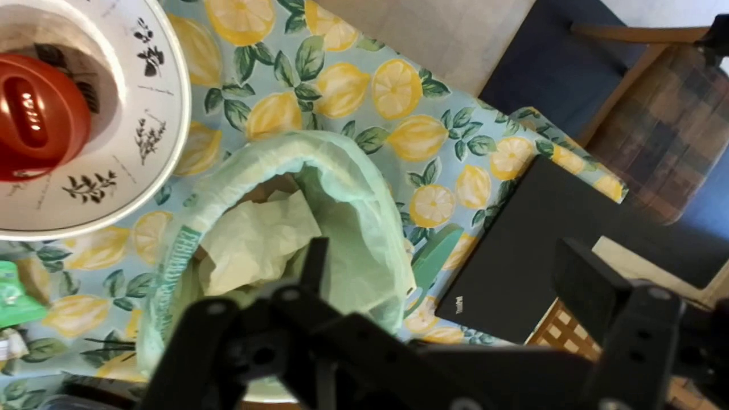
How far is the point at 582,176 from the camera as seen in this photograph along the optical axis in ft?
2.385

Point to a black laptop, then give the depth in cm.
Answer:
[512,267], 74.6 cm

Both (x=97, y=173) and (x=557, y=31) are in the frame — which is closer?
(x=97, y=173)

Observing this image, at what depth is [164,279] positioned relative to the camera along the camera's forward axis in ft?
1.199

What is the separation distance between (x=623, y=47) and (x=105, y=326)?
5.905ft

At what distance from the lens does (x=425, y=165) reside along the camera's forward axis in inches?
25.05

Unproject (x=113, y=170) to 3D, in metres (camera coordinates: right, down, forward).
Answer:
(-0.299, -0.041, 0.495)

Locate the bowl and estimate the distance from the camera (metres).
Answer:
[156,99], 0.477 metres

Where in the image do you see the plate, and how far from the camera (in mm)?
(171,136), 471 mm

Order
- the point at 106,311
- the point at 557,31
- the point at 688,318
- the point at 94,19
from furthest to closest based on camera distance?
the point at 557,31
the point at 106,311
the point at 94,19
the point at 688,318

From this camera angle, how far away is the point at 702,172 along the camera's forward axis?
4.069ft

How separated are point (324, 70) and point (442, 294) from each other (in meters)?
0.429

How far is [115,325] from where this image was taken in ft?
1.941

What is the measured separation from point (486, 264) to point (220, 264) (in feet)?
1.536

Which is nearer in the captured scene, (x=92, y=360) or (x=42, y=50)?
(x=42, y=50)

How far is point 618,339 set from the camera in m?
0.091

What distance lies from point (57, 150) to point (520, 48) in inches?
55.16

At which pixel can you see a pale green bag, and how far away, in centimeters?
(375, 239), 40.0 centimeters

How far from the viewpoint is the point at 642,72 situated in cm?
111.0

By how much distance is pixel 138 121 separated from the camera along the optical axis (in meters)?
0.488

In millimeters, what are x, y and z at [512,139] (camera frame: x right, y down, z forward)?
(232, -104, 662)
